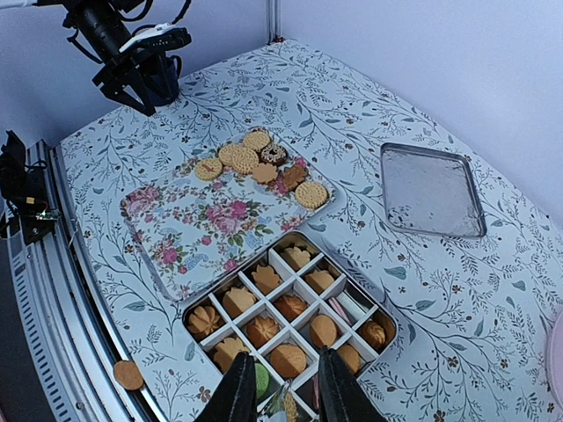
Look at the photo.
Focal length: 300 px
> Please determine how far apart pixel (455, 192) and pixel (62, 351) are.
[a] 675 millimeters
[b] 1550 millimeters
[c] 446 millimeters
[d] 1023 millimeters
a
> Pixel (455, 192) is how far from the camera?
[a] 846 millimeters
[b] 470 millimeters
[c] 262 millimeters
b
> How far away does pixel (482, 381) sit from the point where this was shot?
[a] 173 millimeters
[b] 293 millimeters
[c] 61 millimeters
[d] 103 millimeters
b
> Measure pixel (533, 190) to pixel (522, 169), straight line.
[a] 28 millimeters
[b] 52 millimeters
b
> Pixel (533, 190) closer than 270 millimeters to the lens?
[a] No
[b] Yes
a
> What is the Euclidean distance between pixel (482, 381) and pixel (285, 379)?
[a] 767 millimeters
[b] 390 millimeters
b
